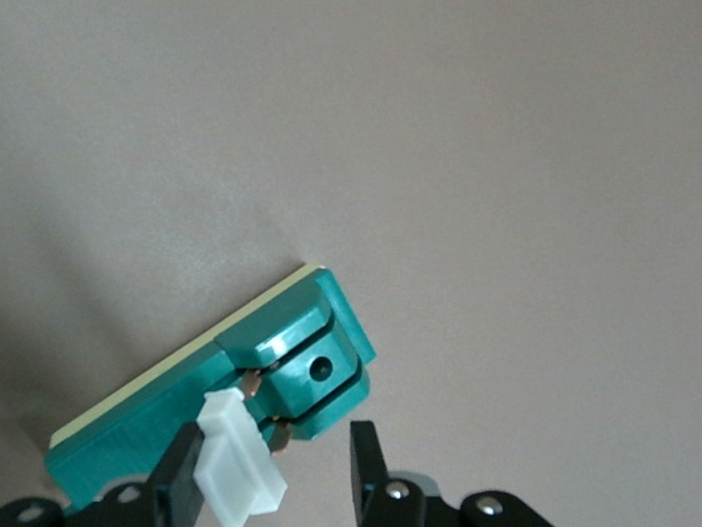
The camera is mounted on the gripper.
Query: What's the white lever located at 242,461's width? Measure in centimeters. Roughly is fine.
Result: 2 centimetres
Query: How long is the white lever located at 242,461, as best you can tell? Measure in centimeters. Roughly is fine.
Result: 4 centimetres
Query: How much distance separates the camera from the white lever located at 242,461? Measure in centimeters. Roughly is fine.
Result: 15 centimetres
